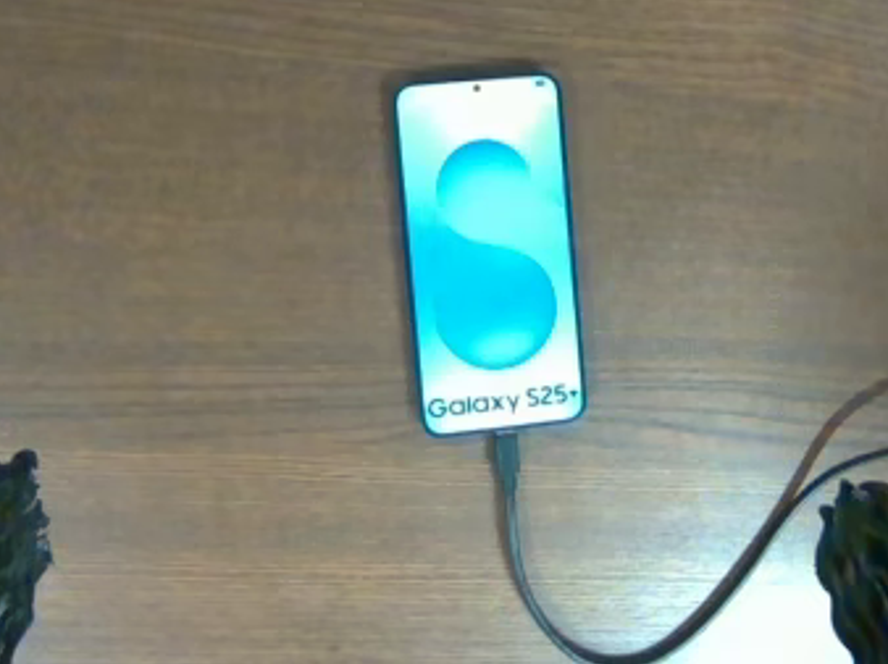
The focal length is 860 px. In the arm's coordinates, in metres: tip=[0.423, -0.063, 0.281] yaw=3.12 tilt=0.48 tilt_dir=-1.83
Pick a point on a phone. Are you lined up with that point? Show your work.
Phone: pixel (479, 127)
Where the gripper would land: (365, 299)
Gap right in the image ≈ 0.049 m
Gap up in the image ≈ 0.077 m
Image right, in the arm's axes = (cos(yaw), sin(yaw)) = (cos(3.12), sin(3.12)) = (-1.000, 0.022)
Image up, in the arm's axes = (-sin(yaw), cos(yaw)) = (-0.022, -1.000)
Move = gap right × image right + gap up × image up = 0.049 × (-1.000, 0.022) + 0.077 × (-0.022, -1.000) = (-0.051, -0.076) m
Goal = tip + move = (0.423, -0.063) + (-0.051, -0.076) = (0.372, -0.139) m
Distance to move = √((-0.051)² + (-0.076)²) = 0.092 m
Lined up (within 0.02 m)? 0.092 ≥ 0.02, so no
